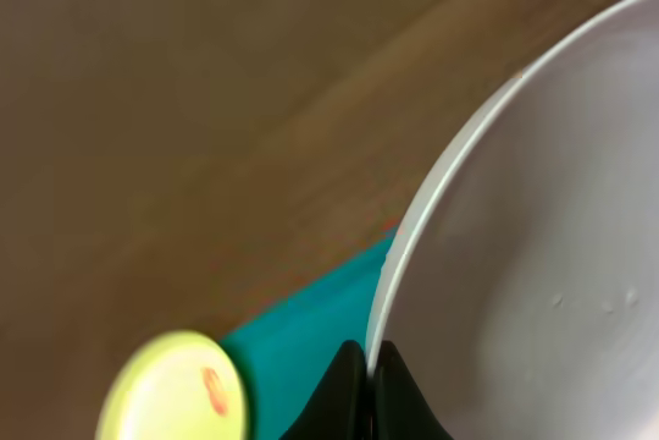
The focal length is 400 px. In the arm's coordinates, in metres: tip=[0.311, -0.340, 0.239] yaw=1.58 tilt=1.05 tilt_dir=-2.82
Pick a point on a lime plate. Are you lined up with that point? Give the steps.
Lime plate: at (176, 391)
Where the gripper would land if it went straight down: (523, 418)
Error right in the picture: about -0.357 m
Error up in the picture: about 0.032 m
Picture right, in the arm's axes = (cos(yaw), sin(yaw)) = (cos(1.58), sin(1.58)) = (-0.009, 1.000)
Picture up, in the arm's axes = (-sin(yaw), cos(yaw)) = (-1.000, -0.009)
Move = error right * picture right + error up * picture up = -0.357 * (-0.009, 1.000) + 0.032 * (-1.000, -0.009) = (-0.029, -0.357) m
New position = tip + move = (0.311, -0.340) + (-0.029, -0.357) = (0.282, -0.697) m
Distance to move = sqrt((-0.029)^2 + (-0.357)^2) = 0.358 m
Lined up (within 0.02 m)? 0.358 >= 0.02, so no
